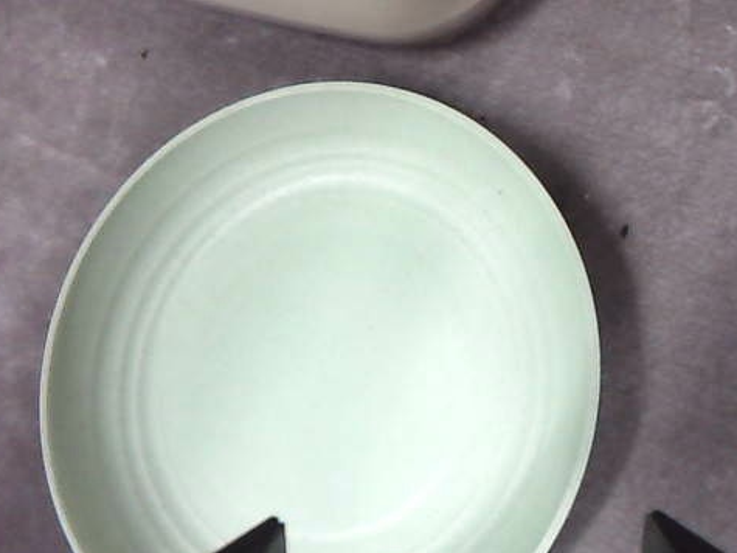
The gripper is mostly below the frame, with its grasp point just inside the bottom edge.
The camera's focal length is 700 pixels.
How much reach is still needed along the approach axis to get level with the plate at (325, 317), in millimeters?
142 millimeters in the pointing direction.
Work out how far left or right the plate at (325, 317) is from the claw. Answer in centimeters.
From here, 5.2 centimeters left.
